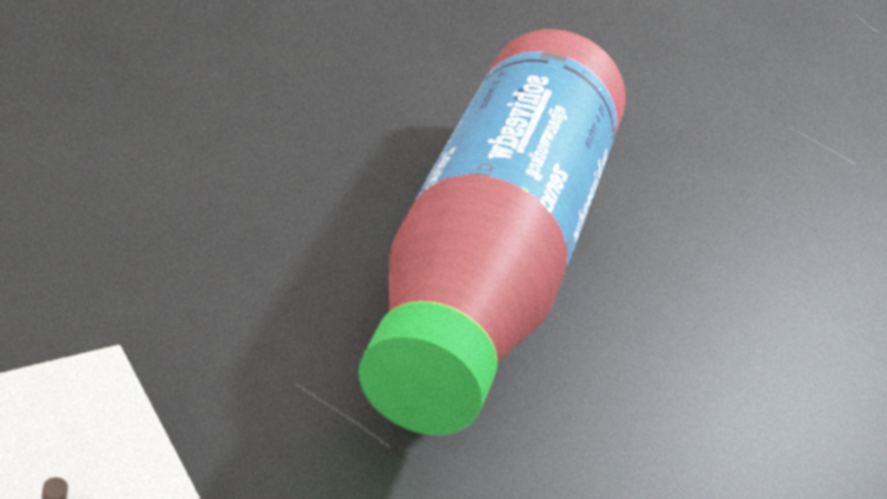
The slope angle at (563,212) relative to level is 44°.
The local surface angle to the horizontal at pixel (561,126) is 15°.
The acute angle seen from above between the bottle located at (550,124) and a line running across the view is 72°.
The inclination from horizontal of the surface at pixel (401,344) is 89°.
